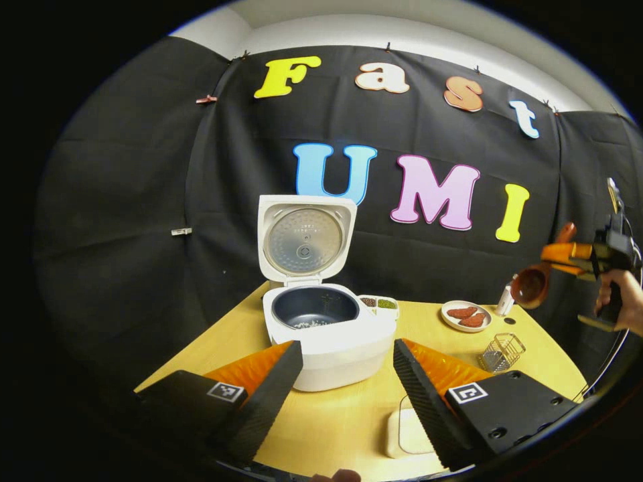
### Tell me how far into the scene point column 258, row 173 sits, measured from the camera.
a. 80 cm
b. 24 cm
c. 44 cm
d. 147 cm
a.

### How far from the camera would you say point column 373, row 165 is?
a. 74 cm
b. 16 cm
c. 35 cm
a.

### Estimate the camera's range to point column 258, row 118.
a. 75 cm
b. 209 cm
c. 45 cm
d. 125 cm
a.

### Between point column 331, row 287 and point column 169, row 185, what's closest to the camera?
a. point column 331, row 287
b. point column 169, row 185
a.

### What's the distance from my viewpoint to point column 445, row 126?
a. 64 cm
b. 115 cm
a.

